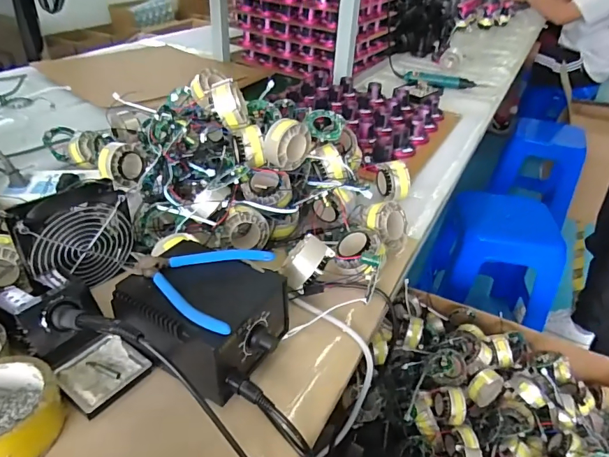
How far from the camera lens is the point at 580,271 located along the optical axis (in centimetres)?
176.6

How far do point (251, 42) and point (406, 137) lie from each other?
81.0cm

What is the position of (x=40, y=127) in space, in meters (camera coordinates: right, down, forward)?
(-0.556, -0.213, 0.891)

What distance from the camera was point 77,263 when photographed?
1.611 feet

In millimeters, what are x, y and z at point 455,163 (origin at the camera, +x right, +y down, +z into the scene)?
(332, -144, 938)

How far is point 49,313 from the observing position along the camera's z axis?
0.400 metres

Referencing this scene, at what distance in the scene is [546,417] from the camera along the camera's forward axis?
0.828 m

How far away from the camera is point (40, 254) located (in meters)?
0.451

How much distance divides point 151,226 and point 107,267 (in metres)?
0.123

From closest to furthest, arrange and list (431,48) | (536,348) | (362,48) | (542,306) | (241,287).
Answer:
1. (241,287)
2. (536,348)
3. (542,306)
4. (362,48)
5. (431,48)

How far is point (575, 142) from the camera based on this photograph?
5.880 feet

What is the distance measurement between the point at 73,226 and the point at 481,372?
2.418ft

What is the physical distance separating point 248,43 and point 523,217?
1.052m

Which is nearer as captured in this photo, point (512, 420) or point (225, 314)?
point (225, 314)

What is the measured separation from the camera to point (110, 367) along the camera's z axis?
419 mm

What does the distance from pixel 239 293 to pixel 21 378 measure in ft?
0.708

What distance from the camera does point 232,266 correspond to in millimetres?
452

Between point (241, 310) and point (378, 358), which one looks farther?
point (378, 358)

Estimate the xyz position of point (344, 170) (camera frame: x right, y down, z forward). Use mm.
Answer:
(60, -88, 641)

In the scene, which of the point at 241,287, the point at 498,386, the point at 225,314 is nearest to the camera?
the point at 225,314

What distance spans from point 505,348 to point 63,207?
84.1cm

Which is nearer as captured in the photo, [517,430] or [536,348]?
[517,430]

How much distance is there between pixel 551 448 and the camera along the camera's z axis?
0.739 m
